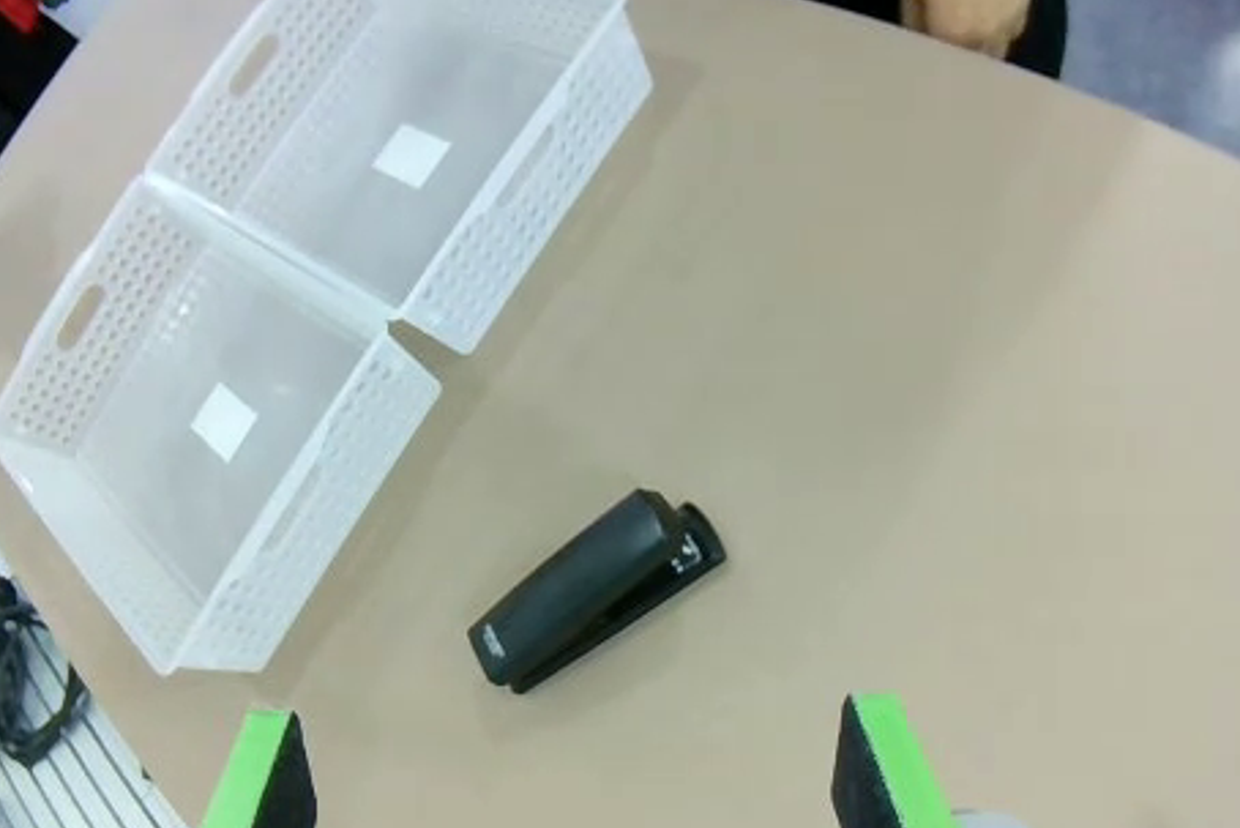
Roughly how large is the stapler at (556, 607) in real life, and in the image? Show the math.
True size ≈ 12.1 cm
Opposite edges: (478, 660), (701, 512)
Size in the image = √((701 − 478)² + (660 − 512)²) = 268 px
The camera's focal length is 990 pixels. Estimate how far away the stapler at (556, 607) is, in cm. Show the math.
Distance = focal length × true size / size in the image = 990 × 12.1 / 268 = 44.7 cm
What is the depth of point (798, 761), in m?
0.399
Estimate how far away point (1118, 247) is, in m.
0.404
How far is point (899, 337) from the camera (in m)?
0.440
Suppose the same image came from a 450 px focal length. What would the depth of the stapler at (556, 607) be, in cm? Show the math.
Distance = focal length × true size / size in the image = 450 × 12.1 / 268 = 20.3 cm
